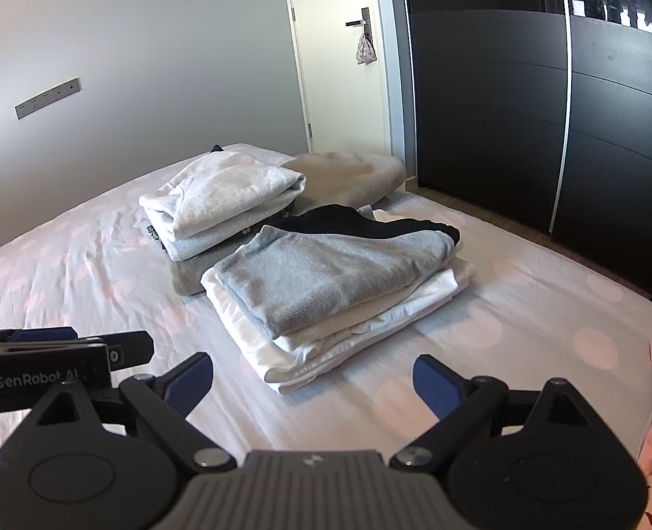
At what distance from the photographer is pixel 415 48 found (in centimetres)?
149.3

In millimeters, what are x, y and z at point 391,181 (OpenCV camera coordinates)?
(139, -177, 705)

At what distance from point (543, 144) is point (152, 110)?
6.966 ft

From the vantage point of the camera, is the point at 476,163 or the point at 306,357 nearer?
the point at 306,357

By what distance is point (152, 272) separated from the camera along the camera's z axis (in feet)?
2.01

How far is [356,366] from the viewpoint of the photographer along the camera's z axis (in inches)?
15.10

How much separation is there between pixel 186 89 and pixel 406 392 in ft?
7.20

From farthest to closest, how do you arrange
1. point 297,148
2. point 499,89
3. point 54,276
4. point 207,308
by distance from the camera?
1. point 297,148
2. point 499,89
3. point 54,276
4. point 207,308

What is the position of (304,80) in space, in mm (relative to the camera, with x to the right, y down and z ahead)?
(-150, -1355, 2280)

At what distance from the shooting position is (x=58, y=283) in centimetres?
62.6

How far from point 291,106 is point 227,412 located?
243.5 cm

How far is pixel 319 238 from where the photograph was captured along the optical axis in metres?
0.45

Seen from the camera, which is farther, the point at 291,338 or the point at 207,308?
the point at 207,308

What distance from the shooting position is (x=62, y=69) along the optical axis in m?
1.32

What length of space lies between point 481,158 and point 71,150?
2272 mm

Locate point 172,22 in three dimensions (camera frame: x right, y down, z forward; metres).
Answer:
(-0.940, -1.530, 1.603)

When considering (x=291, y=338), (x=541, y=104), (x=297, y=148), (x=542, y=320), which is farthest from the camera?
(x=297, y=148)

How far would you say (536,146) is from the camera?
1221 mm

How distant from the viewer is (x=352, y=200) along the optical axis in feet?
2.15

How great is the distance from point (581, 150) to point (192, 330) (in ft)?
4.75

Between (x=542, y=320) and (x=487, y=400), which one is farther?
(x=542, y=320)

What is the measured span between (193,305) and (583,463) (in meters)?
0.55

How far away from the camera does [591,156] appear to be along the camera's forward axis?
3.292ft
